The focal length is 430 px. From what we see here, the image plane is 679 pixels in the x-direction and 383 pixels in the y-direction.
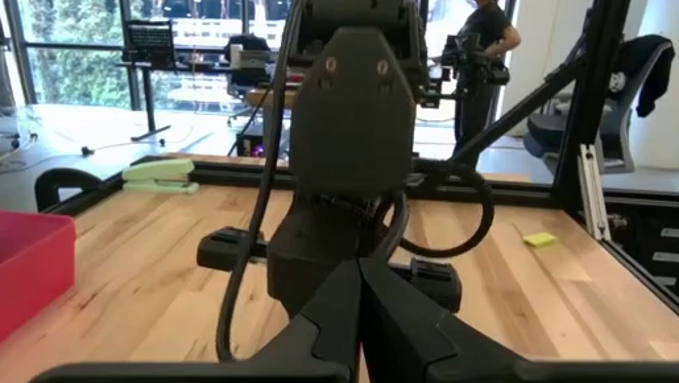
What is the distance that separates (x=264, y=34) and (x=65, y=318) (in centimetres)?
409.1

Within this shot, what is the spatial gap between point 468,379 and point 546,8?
14.974 ft

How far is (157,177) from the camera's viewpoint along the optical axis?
685 millimetres

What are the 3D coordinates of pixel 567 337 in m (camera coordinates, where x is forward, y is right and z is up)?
(0.390, 0.205, -0.131)

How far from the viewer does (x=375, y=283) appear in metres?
0.090

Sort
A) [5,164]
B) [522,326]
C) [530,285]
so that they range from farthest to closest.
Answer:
1. [5,164]
2. [530,285]
3. [522,326]

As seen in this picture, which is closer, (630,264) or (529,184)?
(630,264)

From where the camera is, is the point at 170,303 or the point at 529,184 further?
the point at 529,184

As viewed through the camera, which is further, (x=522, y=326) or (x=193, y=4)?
(x=193, y=4)

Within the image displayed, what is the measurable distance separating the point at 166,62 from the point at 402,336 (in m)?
4.198

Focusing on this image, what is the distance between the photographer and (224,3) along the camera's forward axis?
4.047 meters

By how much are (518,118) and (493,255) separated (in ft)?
0.776

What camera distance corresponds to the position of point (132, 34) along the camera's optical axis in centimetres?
372.4

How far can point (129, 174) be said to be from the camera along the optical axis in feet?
2.252

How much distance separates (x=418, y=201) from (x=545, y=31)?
3.964 metres

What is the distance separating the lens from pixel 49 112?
4435 millimetres

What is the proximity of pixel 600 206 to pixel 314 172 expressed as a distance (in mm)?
568

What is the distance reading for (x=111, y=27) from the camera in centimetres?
421.9

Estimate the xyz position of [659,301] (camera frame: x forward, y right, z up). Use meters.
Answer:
(0.456, 0.333, -0.115)

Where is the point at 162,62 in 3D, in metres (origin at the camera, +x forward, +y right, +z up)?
(3.779, -1.593, 1.155)

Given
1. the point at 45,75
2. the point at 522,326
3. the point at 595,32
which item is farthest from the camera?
the point at 45,75

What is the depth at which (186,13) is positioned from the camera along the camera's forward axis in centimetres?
409.1

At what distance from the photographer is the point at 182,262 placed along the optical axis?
47.5 cm
